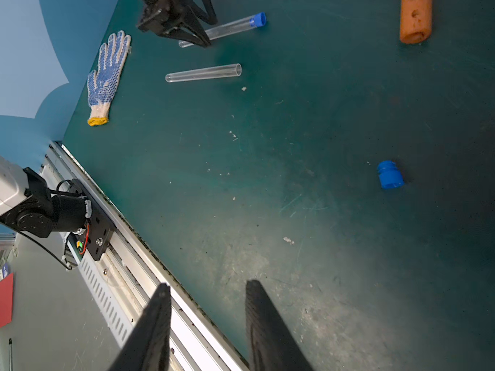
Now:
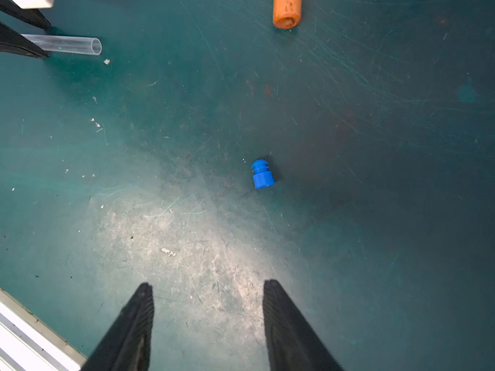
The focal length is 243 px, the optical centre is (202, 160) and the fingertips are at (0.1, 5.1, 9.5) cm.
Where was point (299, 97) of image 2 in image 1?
[432, 102]
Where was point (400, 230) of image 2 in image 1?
out of view
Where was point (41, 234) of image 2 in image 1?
[186, 217]
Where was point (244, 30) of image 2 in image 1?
[369, 50]
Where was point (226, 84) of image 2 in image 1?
[350, 97]
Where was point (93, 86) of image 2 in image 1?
[232, 107]
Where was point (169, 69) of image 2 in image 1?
[295, 89]
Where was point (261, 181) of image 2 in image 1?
[388, 181]
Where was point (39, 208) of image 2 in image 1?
[186, 197]
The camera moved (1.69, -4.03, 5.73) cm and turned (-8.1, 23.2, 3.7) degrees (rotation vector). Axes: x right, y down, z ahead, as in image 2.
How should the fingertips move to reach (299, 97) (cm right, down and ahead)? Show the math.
Match in image 1: (432, 102)
Lens distortion: small
Corrected for the turn = (432, 102) rotated by (8.1, -23.2, -3.7) degrees = (293, 73)
Disparity in y = 73 - 97 = -24 px
Pixels from centre = 73 - 160 = -87 px
Depth = (focal length * move down - pixels from centre * move ahead) / disparity = (243 * (-4.03) - (-87) * 5.73) / (-24) = (-979.29 - (-498.51)) / (-24) = -480.78 / (-24) = 20.0 cm
Right of the camera ~ 7.9 cm
Down from the camera ~ -4.9 cm
From the fingertips = (right, down, depth) - fingertips = (7.9, -4.9, 20.0) - (0.1, 5.1, 9.5) = (7.8, -10.0, 10.5) cm
Between the fingers? no
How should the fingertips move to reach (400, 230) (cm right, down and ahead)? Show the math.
Match in image 1: out of view, so can't triangulate
Depth ~ 18.2 cm
Right of the camera ~ 14.8 cm
Down from the camera ~ 4.9 cm
From the fingertips = (right, down, depth) - fingertips = (14.8, 4.9, 18.2) - (0.1, 5.1, 9.5) = (14.7, -0.2, 8.7) cm
Between the fingers? no
